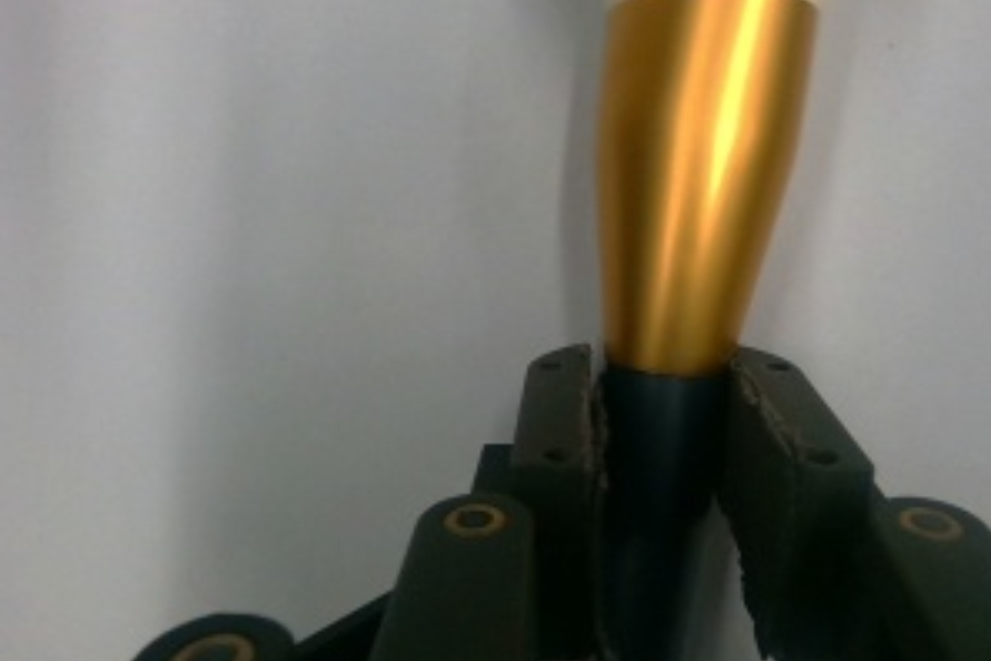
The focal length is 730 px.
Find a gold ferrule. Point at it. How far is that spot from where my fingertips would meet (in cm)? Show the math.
Where the fingertips would meet: pixel (655, 409), depth ~ 11.4 cm
Gold ferrule: pixel (709, 38), depth ~ 8.1 cm
Ahead = object depth - fingertip depth = 8.1 - 11.4 = -3.3 cm
Right of the fingertips ~ 0.3 cm
Down from the fingertips ~ -4.4 cm
Total distance = sqrt(ahead**2 + right**2 + down**2) = sqrt((-3.3)**2 + 0.3**2 + (-4.4)**2) = 5.5 cm
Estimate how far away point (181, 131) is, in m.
0.123
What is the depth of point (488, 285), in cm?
11.8
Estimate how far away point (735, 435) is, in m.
0.090
